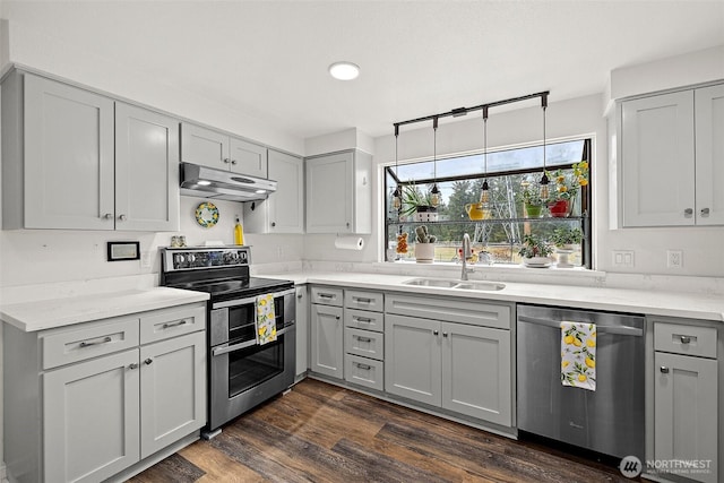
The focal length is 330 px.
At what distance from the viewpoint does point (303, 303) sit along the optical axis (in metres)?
2.98

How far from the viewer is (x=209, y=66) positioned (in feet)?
6.86

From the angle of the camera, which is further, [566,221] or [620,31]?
[566,221]

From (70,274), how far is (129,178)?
2.27 feet

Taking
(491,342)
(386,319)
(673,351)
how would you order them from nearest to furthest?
(673,351), (491,342), (386,319)

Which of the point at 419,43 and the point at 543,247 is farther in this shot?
the point at 543,247

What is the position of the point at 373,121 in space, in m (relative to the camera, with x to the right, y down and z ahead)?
(0.11, -1.12, 3.12)

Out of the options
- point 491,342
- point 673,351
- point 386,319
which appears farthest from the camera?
point 386,319

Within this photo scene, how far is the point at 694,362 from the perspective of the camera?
1684 millimetres

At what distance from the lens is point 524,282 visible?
274 centimetres

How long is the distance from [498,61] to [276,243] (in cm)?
261

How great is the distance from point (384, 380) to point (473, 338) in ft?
2.71

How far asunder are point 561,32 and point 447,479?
8.10 feet

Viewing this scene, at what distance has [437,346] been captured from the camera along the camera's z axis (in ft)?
7.86

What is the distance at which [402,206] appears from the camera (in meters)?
3.49

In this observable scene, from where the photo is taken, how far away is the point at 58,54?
1780 mm

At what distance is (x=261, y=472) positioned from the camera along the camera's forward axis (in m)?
1.86

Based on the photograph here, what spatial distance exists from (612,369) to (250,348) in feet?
7.54

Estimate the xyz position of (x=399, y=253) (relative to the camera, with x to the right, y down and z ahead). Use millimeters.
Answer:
(396, 130, 3488)

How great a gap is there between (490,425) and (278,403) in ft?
5.12

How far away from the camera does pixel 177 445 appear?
2.04 meters

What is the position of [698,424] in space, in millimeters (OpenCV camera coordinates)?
(1692, 922, 1678)
